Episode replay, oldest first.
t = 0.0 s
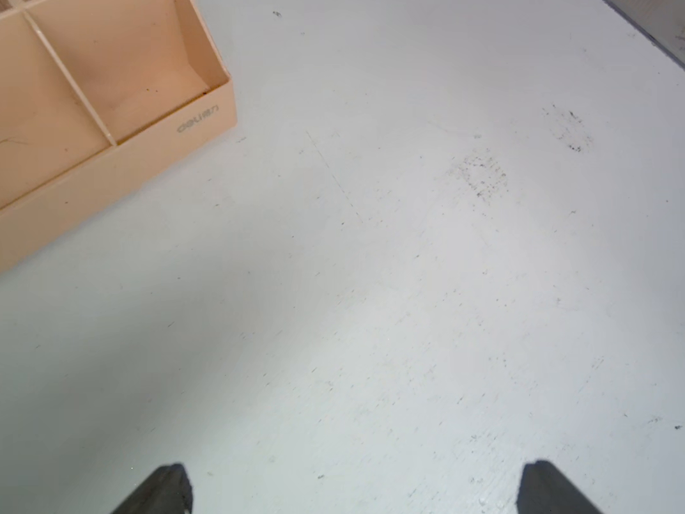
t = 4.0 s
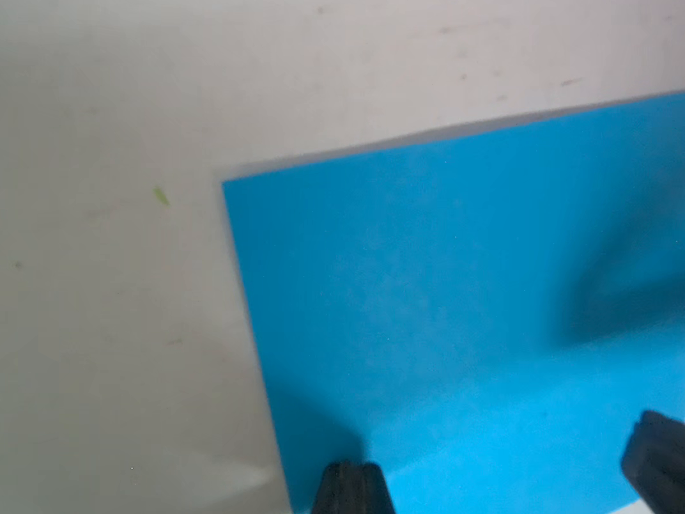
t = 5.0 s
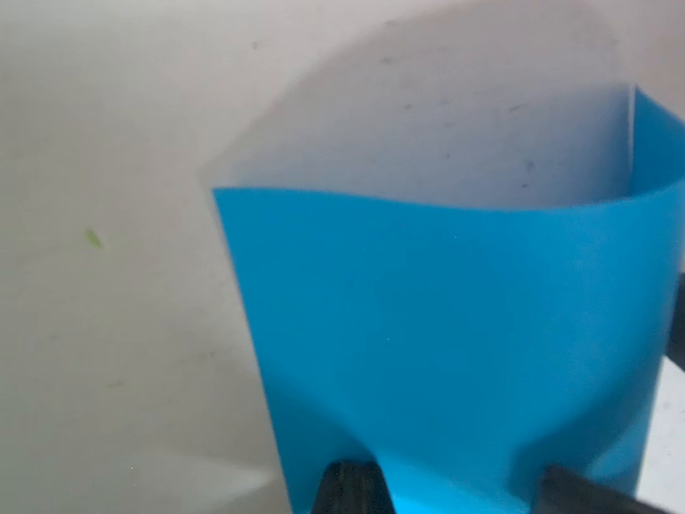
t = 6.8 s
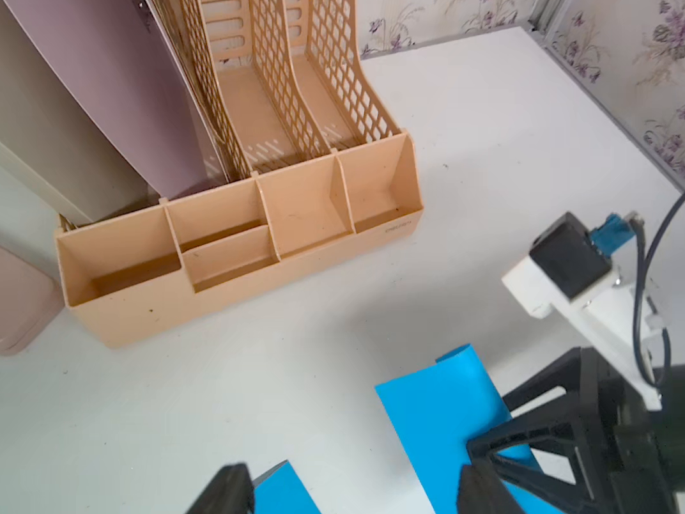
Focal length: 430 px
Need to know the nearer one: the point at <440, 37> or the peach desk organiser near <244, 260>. the peach desk organiser near <244, 260>
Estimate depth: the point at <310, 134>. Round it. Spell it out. forty-six centimetres
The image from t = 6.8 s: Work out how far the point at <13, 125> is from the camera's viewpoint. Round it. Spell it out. twenty-eight centimetres
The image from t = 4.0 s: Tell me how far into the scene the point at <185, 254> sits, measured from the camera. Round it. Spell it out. seven centimetres
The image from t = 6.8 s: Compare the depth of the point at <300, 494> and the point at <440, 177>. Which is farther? the point at <440, 177>
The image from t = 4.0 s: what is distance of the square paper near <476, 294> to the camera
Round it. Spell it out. nine centimetres
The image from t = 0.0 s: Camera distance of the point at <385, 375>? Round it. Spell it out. twenty-eight centimetres
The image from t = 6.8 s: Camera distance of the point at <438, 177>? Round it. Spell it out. fifty-four centimetres
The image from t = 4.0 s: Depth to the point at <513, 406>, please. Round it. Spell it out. eleven centimetres
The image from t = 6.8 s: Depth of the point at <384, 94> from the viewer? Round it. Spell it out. sixty centimetres
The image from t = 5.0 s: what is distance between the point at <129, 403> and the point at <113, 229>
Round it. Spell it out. three centimetres
